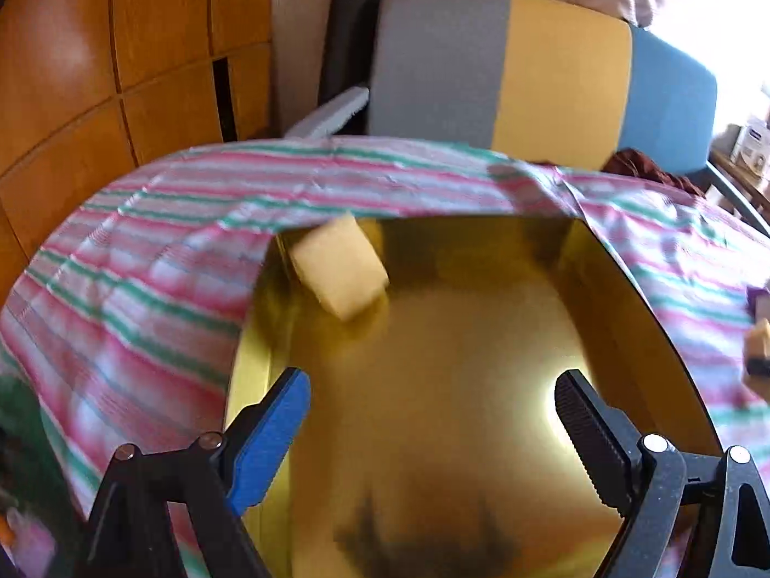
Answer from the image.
<question>With the camera held level facing north, which way from centre lies the gold-lined box located at <643, 309>, east or west? Format: JSON</question>
<answer>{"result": "east"}</answer>
<question>If the camera were level and pointing due north, would the gold-lined box located at <643, 309> be toward the west or east? Format: JSON</question>
<answer>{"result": "east"}</answer>
